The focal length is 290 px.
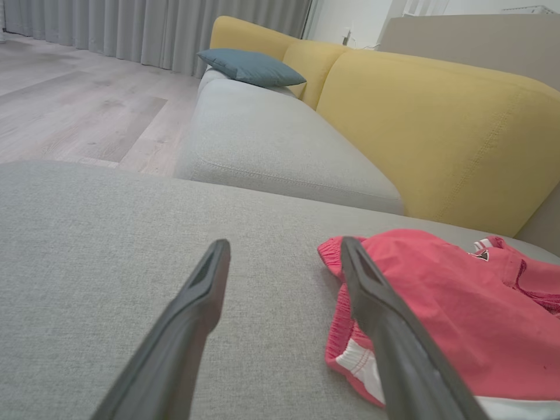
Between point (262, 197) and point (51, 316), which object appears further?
point (262, 197)

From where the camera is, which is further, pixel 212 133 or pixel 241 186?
pixel 212 133

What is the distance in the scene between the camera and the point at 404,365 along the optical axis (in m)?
0.060

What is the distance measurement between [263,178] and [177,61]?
334.3 cm

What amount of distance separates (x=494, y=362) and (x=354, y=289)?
0.242 meters

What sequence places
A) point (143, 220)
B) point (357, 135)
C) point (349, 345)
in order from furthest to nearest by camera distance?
point (357, 135), point (143, 220), point (349, 345)

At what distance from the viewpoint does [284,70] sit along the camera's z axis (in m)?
1.688

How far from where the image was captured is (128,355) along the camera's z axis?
178 mm

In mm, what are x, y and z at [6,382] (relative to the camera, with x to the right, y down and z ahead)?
(-153, 96, 148)

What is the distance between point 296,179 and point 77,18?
3.661 metres

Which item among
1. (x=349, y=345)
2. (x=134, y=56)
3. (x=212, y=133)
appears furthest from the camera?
(x=134, y=56)

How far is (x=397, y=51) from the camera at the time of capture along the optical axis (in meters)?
1.518

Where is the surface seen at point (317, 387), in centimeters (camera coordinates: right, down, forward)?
(2.6, 12.4, 19.1)

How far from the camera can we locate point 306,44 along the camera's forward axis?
6.908 ft

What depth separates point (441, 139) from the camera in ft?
2.314

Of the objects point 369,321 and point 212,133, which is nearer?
point 369,321

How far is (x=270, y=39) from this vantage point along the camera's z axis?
8.342 ft

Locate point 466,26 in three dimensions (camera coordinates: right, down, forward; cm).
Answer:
(72.3, -71.4, 109.1)

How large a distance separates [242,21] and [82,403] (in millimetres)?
3003

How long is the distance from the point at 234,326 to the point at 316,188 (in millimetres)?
462

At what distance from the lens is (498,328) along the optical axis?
0.757 ft

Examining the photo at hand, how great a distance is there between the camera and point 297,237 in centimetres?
34.0

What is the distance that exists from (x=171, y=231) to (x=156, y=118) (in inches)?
66.25
